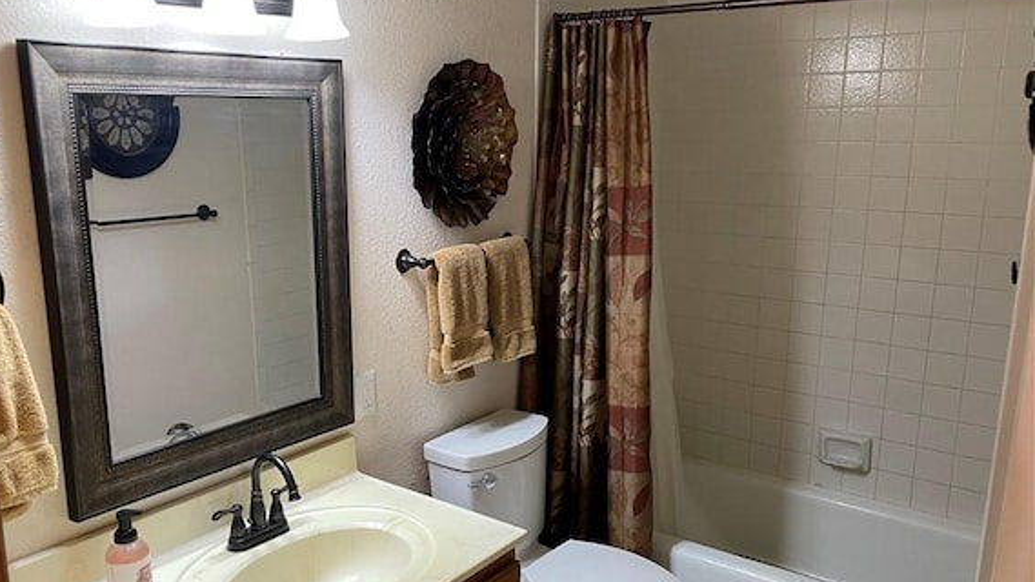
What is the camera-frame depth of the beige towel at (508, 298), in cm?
249.8
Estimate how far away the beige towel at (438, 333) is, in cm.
233.6
